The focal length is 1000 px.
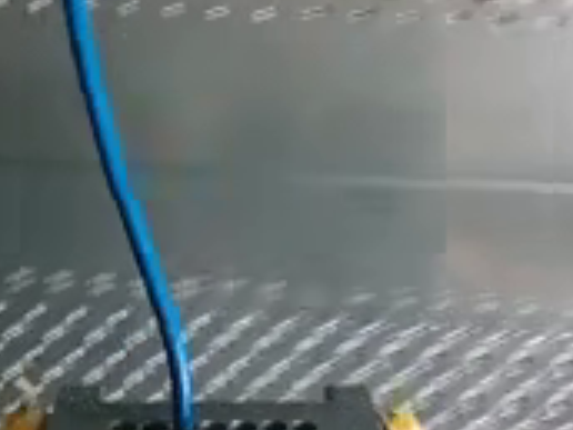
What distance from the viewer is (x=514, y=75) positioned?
45.5cm

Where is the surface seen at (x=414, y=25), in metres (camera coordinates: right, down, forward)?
(0.055, -0.081, 0.451)

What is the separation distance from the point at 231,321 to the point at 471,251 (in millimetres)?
115

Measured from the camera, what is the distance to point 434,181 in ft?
1.517

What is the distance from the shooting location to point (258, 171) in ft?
1.511

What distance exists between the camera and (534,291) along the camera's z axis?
1.548 feet

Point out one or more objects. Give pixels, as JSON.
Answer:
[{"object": "blue cable", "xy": [114, 165]}]

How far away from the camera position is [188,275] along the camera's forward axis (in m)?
0.468

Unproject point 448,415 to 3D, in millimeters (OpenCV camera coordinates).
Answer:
(77, 96, 482)

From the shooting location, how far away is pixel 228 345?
474 mm

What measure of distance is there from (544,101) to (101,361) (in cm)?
23.4

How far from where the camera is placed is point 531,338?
0.476 m

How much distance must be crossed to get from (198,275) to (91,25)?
0.402 feet

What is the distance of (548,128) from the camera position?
0.459 meters

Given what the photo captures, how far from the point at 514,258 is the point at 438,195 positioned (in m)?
0.046
